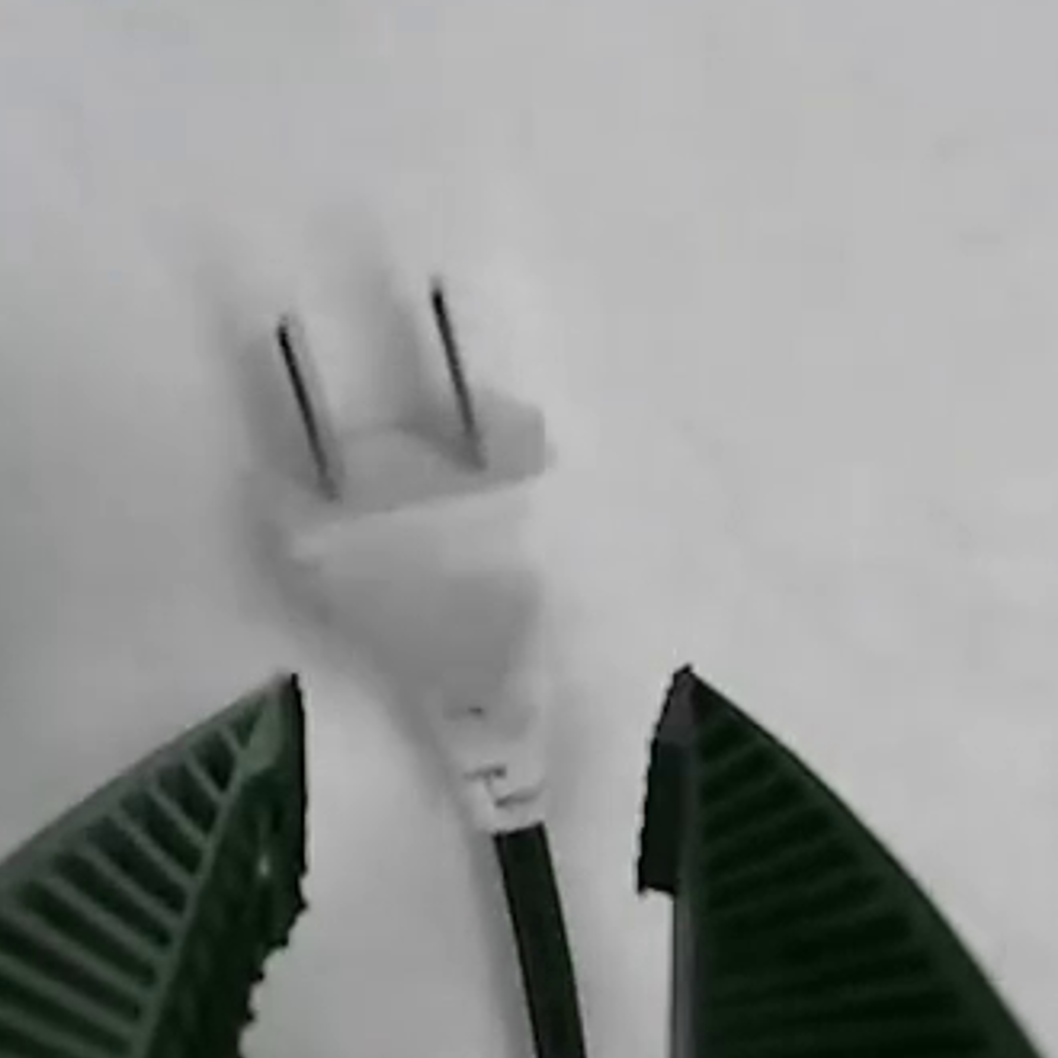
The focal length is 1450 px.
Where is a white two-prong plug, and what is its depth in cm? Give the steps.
Position in the image: (408, 533)
Edges: (293, 557), (530, 557)
Apparent span = 530 - 293 = 237 px
Actual span ≈ 2.0 cm
Distance from the camera = focal length * actual span / apparent span = 1450 * 2.0 / 237 = 12.2 cm
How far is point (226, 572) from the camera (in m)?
0.123
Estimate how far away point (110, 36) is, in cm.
10.2
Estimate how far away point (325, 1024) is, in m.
0.147
